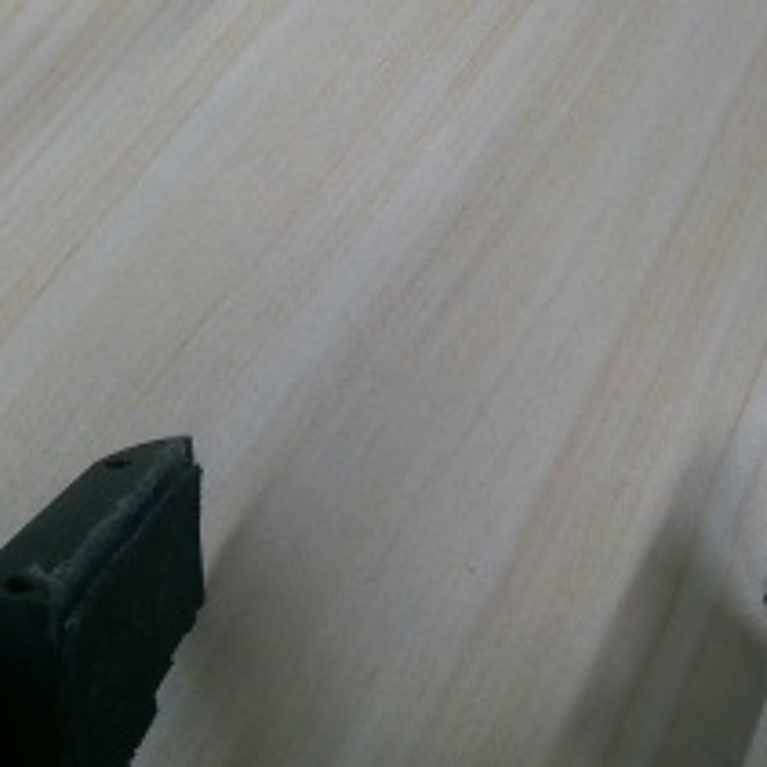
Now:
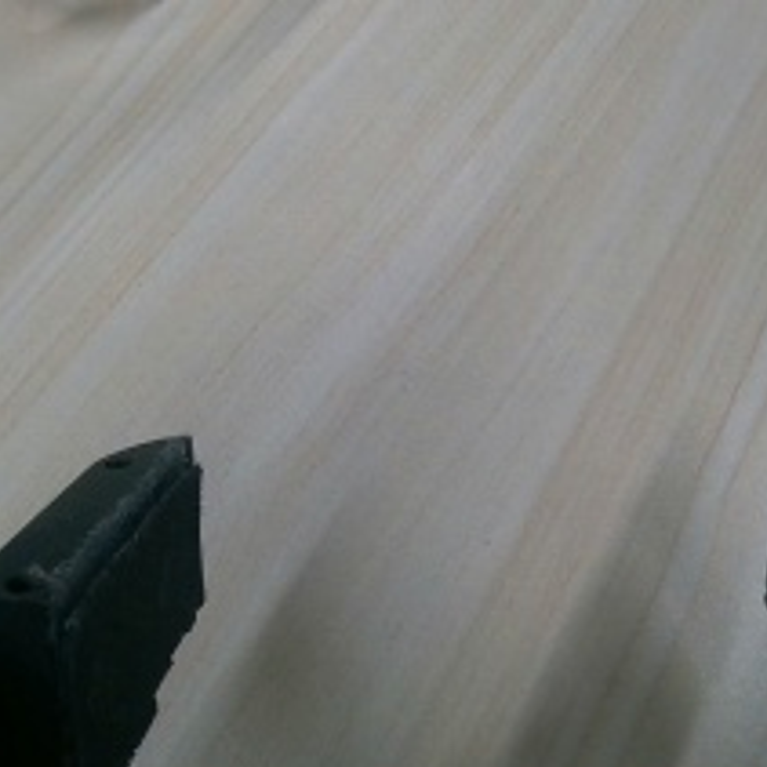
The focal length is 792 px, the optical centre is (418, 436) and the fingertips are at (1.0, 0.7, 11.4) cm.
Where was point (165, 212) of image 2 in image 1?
[95, 188]
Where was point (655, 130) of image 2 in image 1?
[654, 88]
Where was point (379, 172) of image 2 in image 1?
[342, 140]
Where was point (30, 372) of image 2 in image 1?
out of view
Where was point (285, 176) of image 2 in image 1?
[233, 145]
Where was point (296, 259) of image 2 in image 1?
[247, 243]
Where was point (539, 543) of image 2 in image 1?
[533, 566]
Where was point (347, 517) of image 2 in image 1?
[310, 543]
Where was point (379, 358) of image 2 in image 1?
[345, 356]
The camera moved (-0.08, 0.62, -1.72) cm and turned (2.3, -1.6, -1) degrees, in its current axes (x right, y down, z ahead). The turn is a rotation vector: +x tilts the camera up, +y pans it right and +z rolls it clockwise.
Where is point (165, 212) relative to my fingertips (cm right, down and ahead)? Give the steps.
Same point in image 1: (95, 188)
Lens distortion: small
Without the rotation = (95, 188) rotated by (-2.3, 1.6, 1) degrees = (128, 220)
Parallax in x = 128 - 165 = -37 px
Pixels from centre = 128 - 418 = -290 px
Depth = (focal length * move right - pixels from centre * move ahead) / parallax = (792 * (-0.08) - (-290) * (-1.72)) / (-37) = (-63.36 - 498.8) / (-37) = -562.16 / (-37) = 15.2 cm
Right of the camera = (x - centre x) * depth / focal length = (165 - 418) * 15.2 / 792 = -4.9 cm
Down from the camera = (y - centre y) * depth / focal length = (212 - 436) * 15.2 / 792 = -4.3 cm
Offset = (right, down, depth) - fingertips = (-4.9, -4.3, 15.2) - (1.0, 0.7, 11.4) = (-5.9, -5.0, 3.8) cm
Between the fingers? no
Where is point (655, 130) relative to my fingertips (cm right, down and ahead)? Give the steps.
Same point in image 1: (654, 88)
Lens distortion: small
Without the rotation = (654, 88) rotated by (-2.3, 1.6, 1) degrees = (680, 127)
Parallax in x = 680 - 655 = 25 px
Pixels from centre = 680 - 418 = 262 px
Depth = (focal length * move right - pixels from centre * move ahead) / parallax = (792 * (-0.08) - 262 * (-1.72)) / 25 = (-63.36 - (-450.64)) / 25 = 387.28 / 25 = 15.5 cm
Right of the camera = (x - centre x) * depth / focal length = (655 - 418) * 15.5 / 792 = 4.6 cm
Down from the camera = (y - centre y) * depth / focal length = (130 - 436) * 15.5 / 792 = -6.0 cm
Offset = (right, down, depth) - fingertips = (4.6, -6.0, 15.5) - (1.0, 0.7, 11.4) = (3.6, -6.7, 4.1) cm
Between the fingers? no
